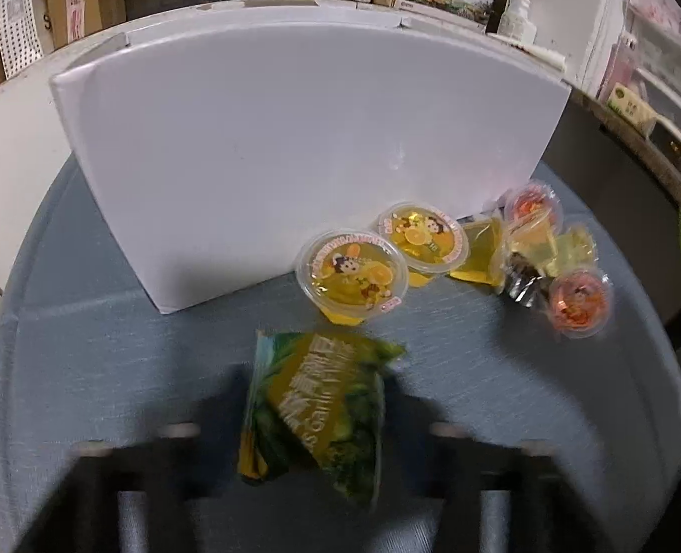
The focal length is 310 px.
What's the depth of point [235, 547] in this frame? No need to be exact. approx. 8 cm
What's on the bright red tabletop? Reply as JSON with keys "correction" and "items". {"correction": "The tabletop is blue-grey, not bright red", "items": ["box", "snack packet", "small lidded cups"]}
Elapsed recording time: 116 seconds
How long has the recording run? 116 seconds
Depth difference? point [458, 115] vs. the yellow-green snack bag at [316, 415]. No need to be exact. approx. 3 cm
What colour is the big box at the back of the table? White
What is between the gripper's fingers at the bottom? A green snack packet
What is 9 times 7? 9 times 7 is 63.
